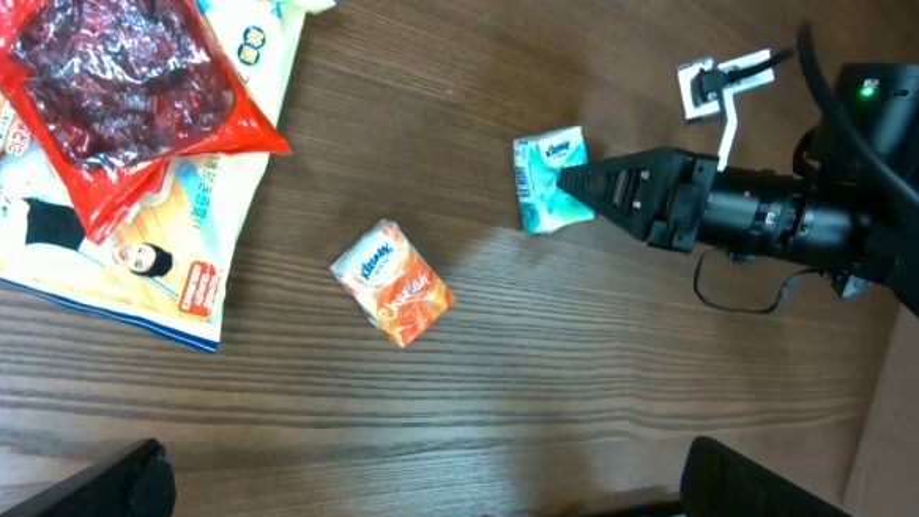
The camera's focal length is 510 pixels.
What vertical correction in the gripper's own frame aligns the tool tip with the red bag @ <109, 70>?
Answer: The gripper's vertical error to the red bag @ <109, 70>, expressed in its own frame, is 0.059 m up.
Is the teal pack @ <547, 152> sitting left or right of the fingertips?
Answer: From what I can see, right.
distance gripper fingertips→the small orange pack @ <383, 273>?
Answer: Approximately 0.238 m.
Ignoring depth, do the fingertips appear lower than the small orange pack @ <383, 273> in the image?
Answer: Yes.
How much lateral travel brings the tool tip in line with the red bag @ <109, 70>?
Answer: Maybe 0.138 m to the left.
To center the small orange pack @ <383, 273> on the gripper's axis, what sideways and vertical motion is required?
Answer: Move 0.026 m to the left and 0.065 m down.
